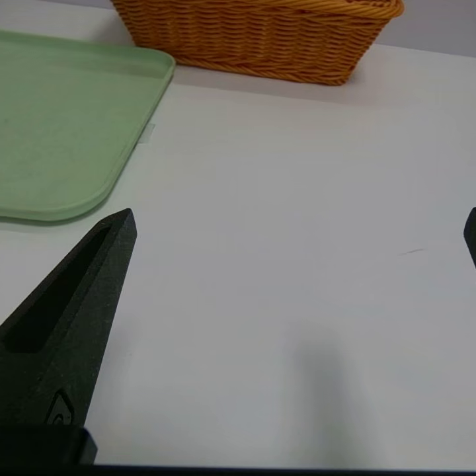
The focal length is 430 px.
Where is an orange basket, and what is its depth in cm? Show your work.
Pixel: (295, 40)
Edges: (135, 42), (371, 42)
Size in the image = 371 − 135 = 236 px
True size ≈ 23.7 cm
Depth = focal length × true size ÷ size in the image = 430 × 23.7 ÷ 236 = 43.2 cm
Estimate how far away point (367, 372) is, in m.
0.206
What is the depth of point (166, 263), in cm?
24.4
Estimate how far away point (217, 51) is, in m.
0.433
